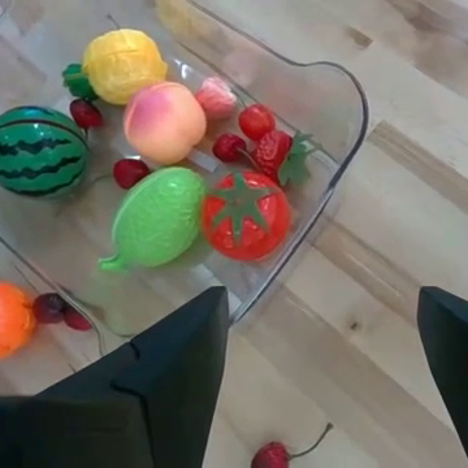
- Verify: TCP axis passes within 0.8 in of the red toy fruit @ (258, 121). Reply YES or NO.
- NO.
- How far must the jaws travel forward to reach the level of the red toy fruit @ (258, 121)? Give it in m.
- About 0.195 m.
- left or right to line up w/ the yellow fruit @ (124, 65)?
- Left.
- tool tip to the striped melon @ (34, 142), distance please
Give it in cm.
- About 24.8 cm.
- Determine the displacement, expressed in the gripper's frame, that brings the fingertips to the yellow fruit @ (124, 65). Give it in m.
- 0.125 m to the left, then 0.061 m up, then 0.206 m forward.
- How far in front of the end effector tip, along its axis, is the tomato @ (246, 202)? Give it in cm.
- About 13.8 cm.
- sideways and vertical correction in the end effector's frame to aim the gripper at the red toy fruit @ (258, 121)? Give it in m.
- 0.036 m to the left, then 0.026 m up.
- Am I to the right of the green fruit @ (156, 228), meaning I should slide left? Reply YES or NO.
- YES.
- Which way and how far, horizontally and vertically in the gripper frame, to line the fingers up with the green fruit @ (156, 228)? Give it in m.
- 0.095 m to the left, then 0.032 m down.
